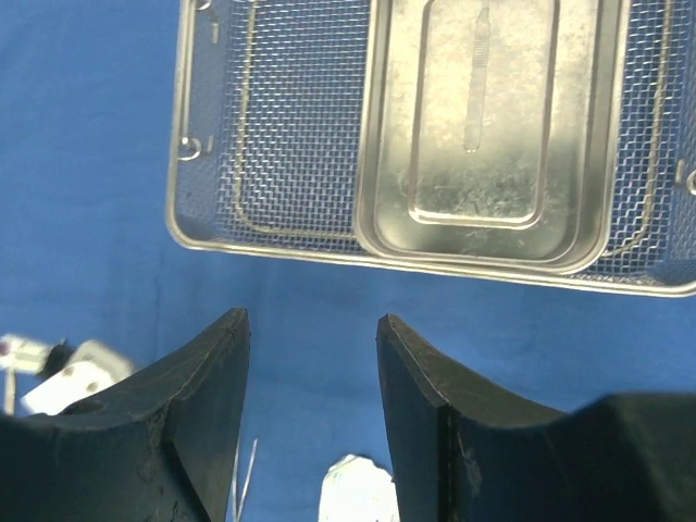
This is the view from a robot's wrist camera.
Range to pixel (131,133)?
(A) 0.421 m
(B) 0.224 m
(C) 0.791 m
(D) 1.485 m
(A)
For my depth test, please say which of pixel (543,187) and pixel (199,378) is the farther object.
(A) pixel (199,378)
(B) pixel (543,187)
(B)
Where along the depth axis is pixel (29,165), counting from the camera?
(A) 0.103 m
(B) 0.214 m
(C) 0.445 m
(C)
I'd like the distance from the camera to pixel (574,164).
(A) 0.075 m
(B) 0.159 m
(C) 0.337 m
(C)
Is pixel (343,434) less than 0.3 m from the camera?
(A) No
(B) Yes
(A)
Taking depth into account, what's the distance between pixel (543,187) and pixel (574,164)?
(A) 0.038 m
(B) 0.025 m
(B)
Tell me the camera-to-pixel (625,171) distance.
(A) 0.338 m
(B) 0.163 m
(A)
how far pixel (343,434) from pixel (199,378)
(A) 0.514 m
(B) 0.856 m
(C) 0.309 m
(C)
